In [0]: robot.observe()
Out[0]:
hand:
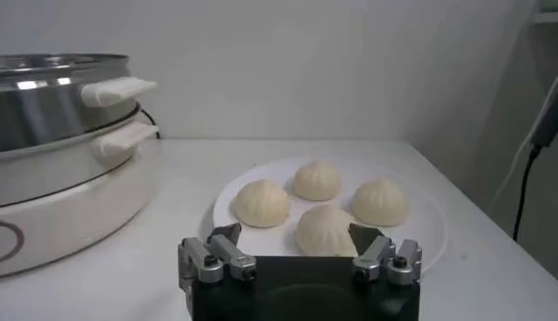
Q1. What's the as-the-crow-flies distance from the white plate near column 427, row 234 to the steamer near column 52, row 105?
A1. 45.4cm

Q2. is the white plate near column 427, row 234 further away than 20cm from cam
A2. yes

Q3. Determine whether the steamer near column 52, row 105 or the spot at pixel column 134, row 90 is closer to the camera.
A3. the steamer near column 52, row 105

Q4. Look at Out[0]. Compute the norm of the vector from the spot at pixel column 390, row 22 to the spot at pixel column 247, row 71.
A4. 33.3cm

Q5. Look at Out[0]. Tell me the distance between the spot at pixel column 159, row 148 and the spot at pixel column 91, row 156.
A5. 34.6cm

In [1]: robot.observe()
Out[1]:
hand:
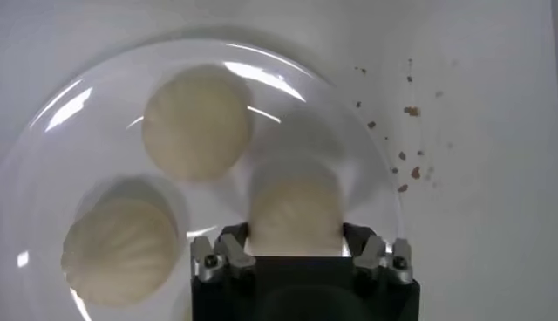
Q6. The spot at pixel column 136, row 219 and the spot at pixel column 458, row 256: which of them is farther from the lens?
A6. the spot at pixel column 458, row 256

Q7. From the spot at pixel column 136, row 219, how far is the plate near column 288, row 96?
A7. 14.6cm

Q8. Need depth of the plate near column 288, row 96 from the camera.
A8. 23.1cm

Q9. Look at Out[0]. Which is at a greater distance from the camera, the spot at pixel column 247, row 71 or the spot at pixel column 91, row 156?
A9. the spot at pixel column 247, row 71

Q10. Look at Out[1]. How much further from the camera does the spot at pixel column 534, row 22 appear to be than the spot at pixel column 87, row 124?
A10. 4.4cm

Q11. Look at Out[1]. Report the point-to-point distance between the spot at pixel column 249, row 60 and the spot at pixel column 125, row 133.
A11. 11.5cm

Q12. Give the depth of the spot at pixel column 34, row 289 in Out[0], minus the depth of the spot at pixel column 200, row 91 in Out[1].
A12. 9.7cm

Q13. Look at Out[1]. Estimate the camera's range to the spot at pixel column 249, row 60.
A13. 22.1cm

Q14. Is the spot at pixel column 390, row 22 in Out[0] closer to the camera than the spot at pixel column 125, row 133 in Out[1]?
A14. no

